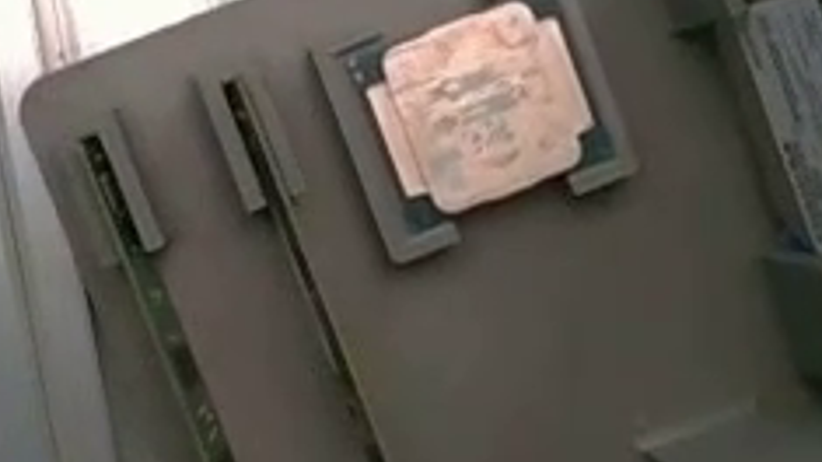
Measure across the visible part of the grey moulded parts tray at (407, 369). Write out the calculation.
Physical size ≈ 17.0 cm
Edge pixels: (144, 437), (773, 221)
Size in the image = √((773 − 144)² + (437 − 221)²) = 665 px
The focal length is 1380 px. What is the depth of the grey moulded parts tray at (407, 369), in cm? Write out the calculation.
Distance from the camera = focal length × physical size ÷ size in the image = 1380 × 17.0 ÷ 665 = 35.3 cm
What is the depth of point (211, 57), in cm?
34.4
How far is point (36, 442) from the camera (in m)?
0.36
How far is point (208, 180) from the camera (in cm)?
34.5
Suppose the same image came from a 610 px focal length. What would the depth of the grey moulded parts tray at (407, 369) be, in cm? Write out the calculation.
Distance from the camera = focal length × physical size ÷ size in the image = 610 × 17.0 ÷ 665 = 15.6 cm
